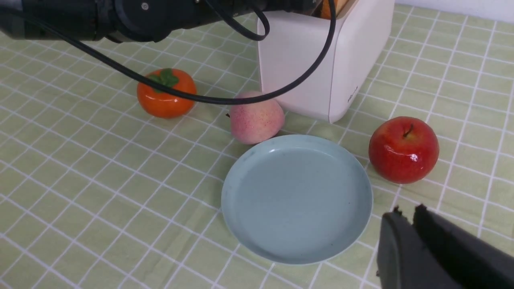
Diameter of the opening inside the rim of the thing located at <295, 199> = 167 mm
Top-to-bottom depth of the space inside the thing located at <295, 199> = 15 mm
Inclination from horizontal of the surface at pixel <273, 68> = 88°
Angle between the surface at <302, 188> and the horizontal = 2°
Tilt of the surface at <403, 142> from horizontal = 16°
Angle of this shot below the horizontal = 49°
